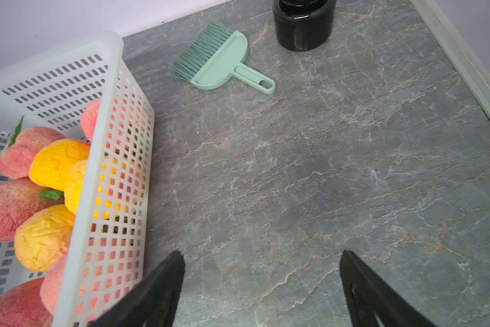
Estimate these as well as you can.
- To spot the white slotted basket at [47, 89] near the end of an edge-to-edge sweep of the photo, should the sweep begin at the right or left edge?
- right
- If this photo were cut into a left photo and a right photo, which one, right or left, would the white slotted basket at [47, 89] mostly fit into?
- left
